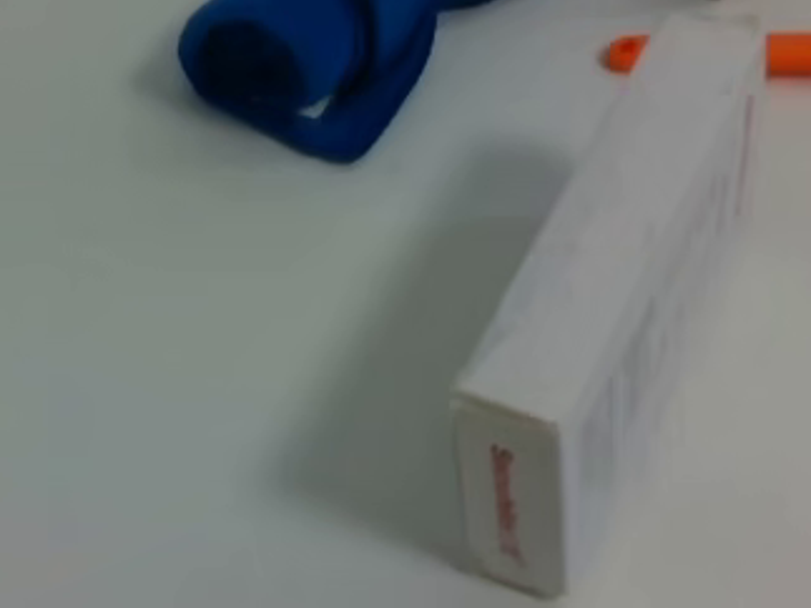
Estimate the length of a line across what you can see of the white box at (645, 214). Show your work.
Physical size ≈ 16.5 cm
Opposite edges: (477, 564), (739, 21)
Apparent size = sqrt((739 - 477)^2 + (564 - 21)^2) = 603 px
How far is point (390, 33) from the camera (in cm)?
49.4
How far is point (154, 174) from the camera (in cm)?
51.6
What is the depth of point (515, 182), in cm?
49.9
